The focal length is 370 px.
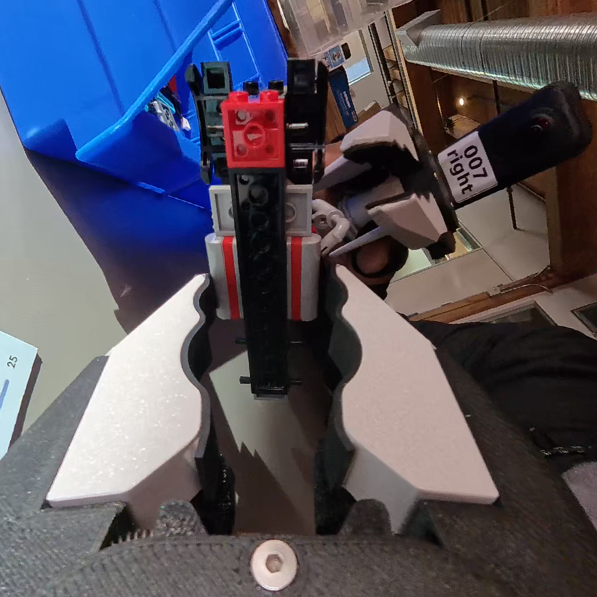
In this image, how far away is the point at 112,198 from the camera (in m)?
0.191

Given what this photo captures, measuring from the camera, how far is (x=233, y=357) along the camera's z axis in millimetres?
258

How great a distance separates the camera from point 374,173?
225 mm

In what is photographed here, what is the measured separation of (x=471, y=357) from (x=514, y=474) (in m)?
0.371

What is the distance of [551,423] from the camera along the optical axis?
34.0 cm

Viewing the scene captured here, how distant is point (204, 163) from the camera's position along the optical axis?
11.6cm

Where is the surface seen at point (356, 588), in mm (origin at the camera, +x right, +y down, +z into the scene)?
(7, 37, 47)

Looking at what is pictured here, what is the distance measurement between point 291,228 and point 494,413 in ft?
0.252

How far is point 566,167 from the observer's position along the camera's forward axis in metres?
3.747

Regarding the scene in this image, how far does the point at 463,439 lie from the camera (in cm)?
7.3

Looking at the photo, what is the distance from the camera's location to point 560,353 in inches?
14.93

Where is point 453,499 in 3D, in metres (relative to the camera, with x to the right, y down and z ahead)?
(0.025, 0.033, 0.063)

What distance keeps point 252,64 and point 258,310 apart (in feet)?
0.881

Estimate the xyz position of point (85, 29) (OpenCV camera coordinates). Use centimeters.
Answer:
(-7.4, -9.3, 12.7)

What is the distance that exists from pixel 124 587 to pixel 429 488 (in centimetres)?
4.8

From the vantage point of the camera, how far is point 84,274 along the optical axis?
0.495 ft
